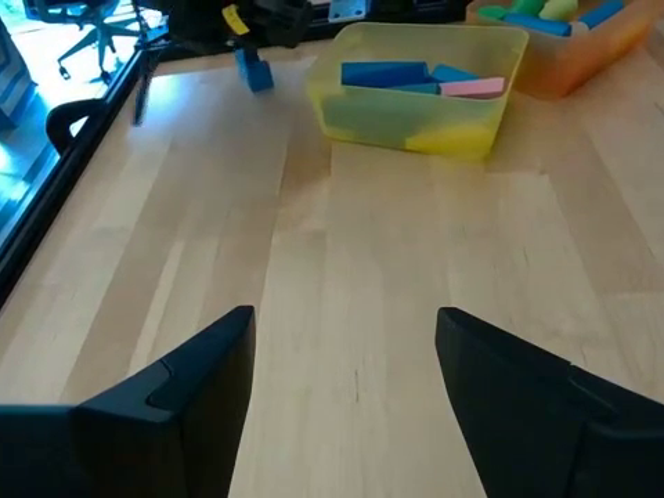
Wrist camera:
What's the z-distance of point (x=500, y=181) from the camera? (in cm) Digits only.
39.5
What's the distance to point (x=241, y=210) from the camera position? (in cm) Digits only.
41.1
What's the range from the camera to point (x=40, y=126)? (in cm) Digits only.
238.4
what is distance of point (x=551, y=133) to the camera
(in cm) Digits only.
42.8
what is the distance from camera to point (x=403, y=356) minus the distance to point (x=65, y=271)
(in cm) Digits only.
-8.6
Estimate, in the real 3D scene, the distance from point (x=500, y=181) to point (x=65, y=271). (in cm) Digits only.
39.2
